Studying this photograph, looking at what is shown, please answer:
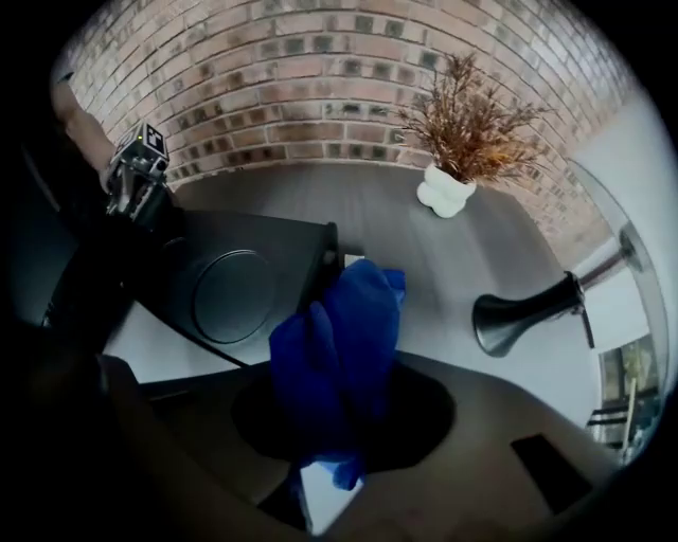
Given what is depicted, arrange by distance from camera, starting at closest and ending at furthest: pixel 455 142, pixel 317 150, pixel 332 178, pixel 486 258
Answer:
pixel 455 142 < pixel 486 258 < pixel 332 178 < pixel 317 150

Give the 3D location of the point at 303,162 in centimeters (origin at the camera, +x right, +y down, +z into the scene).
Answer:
(-12.4, -35.8, 47.2)

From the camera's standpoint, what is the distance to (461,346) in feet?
0.554

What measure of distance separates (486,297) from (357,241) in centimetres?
22.5

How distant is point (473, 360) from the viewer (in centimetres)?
15.8

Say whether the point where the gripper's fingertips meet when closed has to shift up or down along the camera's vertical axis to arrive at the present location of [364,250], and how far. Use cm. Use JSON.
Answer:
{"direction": "up", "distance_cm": 8.1}

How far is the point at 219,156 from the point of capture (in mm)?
408

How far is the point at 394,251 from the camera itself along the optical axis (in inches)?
9.52

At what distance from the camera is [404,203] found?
302mm

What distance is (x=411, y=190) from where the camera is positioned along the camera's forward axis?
13.01 inches

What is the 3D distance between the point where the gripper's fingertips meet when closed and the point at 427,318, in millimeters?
148

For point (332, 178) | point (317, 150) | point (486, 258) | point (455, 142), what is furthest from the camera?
point (317, 150)

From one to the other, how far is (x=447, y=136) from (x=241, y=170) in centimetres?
48.4

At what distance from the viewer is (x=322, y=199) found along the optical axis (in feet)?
0.977

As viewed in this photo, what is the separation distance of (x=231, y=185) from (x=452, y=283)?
0.512m

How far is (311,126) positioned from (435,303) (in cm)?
54.2

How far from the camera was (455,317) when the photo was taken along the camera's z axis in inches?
7.46

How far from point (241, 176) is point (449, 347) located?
558 mm

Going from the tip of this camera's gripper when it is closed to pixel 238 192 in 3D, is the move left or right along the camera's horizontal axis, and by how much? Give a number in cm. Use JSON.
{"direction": "left", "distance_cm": 22.7}

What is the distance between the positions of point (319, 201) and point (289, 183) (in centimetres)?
9.9

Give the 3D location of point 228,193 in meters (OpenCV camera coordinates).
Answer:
(-0.264, -0.178, 0.310)

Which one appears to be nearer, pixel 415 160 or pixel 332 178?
pixel 332 178

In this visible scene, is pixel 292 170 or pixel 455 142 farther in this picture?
pixel 292 170

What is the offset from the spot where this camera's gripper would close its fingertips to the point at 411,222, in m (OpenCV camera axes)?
(0.139, -0.138, 0.169)

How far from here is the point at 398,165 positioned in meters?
0.477

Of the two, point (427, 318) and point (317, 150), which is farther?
point (317, 150)

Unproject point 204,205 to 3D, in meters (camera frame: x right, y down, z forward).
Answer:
(-0.315, -0.146, 0.291)
